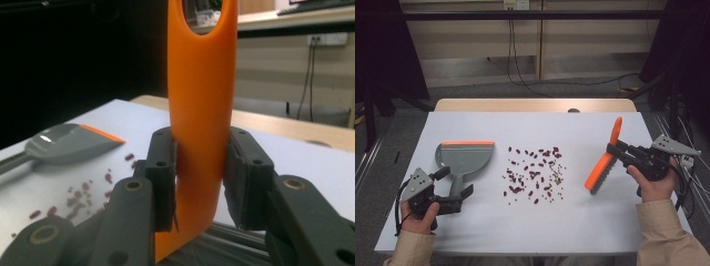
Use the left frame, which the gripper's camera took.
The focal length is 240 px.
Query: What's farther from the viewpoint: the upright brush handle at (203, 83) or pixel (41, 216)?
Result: Pixel (41, 216) is further away.
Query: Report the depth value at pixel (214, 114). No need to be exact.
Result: 0.09 metres.
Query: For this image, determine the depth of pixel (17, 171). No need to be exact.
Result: I'd say 0.45 metres.
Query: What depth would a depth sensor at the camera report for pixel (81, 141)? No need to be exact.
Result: Somewhere near 0.51 metres.
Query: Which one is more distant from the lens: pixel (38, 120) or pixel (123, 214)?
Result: Probably pixel (38, 120).
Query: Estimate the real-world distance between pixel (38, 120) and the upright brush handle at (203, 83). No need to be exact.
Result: Somewhere around 1.32 metres.
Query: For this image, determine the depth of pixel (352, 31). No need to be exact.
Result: It's roughly 0.87 metres from the lens.
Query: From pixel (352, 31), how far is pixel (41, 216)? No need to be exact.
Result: Somewhere around 1.10 metres.
